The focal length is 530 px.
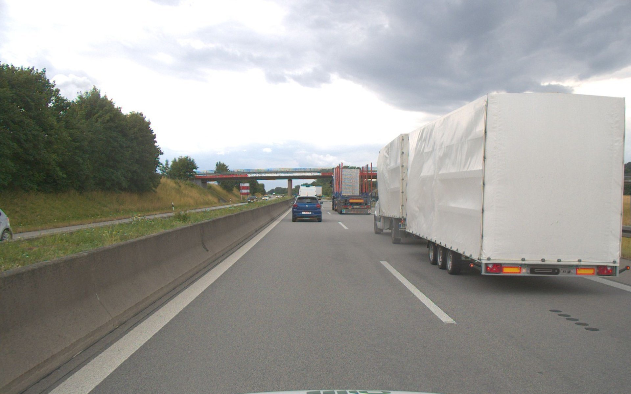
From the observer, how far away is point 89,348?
5276 mm

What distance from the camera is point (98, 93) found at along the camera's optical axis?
57.8m

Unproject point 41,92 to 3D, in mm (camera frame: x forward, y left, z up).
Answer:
(45666, 24023, 8361)

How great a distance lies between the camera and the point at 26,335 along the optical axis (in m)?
4.44

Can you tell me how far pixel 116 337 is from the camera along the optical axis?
5665 millimetres

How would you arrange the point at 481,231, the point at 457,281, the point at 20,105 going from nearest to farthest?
1. the point at 481,231
2. the point at 457,281
3. the point at 20,105

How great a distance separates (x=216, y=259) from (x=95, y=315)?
6532 mm

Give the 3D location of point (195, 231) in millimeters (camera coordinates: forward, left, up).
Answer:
(11311, 2669, -768)

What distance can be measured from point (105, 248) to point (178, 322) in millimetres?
1301

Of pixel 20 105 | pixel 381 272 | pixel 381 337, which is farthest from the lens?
pixel 20 105

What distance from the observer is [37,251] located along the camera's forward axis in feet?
23.6

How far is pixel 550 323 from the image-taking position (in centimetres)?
648

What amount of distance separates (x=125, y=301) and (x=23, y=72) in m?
46.2

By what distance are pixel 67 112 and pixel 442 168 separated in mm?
44841

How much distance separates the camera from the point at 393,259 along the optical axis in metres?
12.7

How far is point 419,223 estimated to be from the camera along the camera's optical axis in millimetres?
12612

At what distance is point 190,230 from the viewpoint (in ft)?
35.6

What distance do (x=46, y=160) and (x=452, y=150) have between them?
3934cm

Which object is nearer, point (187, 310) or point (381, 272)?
point (187, 310)

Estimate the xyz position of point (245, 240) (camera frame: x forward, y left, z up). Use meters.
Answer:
(17.75, 2.52, -1.49)

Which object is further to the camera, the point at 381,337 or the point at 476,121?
the point at 476,121

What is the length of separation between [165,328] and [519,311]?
15.0 ft

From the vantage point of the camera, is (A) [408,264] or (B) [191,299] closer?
(B) [191,299]
